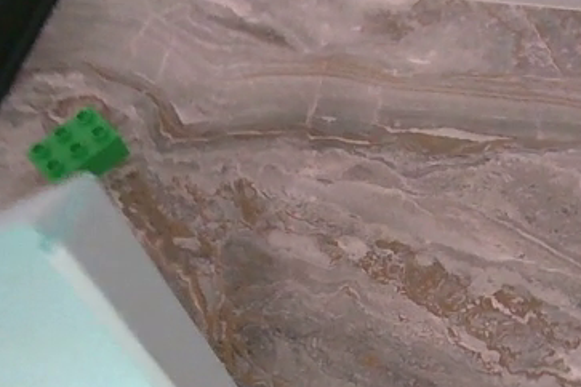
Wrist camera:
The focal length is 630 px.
the green brick, width
A rough figure will do.
Answer:
5 centimeters
